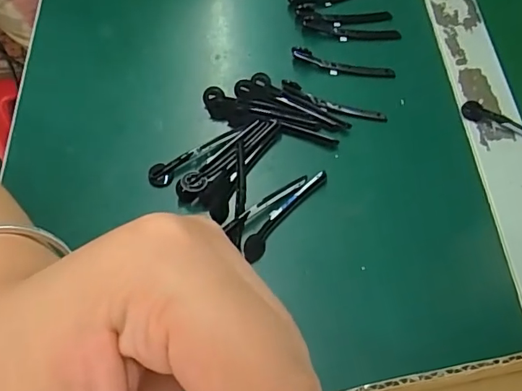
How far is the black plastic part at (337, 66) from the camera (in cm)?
33.4
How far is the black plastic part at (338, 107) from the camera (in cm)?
31.8
